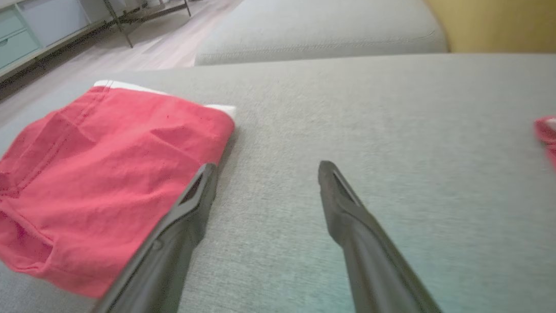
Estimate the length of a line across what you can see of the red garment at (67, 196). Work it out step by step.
Actual size ≈ 15.5 cm
Opposite edges: (7, 266), (158, 93)
Apparent size = √((158 - 7)² + (266 - 93)²) = 230 px
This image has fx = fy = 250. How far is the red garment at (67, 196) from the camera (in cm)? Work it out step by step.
Distance = focal length × actual size / apparent size = 250 × 15.5 / 230 = 16.8 cm
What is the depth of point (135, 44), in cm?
199.3
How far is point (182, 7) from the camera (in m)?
2.294
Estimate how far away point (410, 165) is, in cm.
18.3
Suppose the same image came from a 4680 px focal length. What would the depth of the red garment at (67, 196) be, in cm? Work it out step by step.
Distance = focal length × actual size / apparent size = 4680 × 15.5 / 230 = 315.4 cm
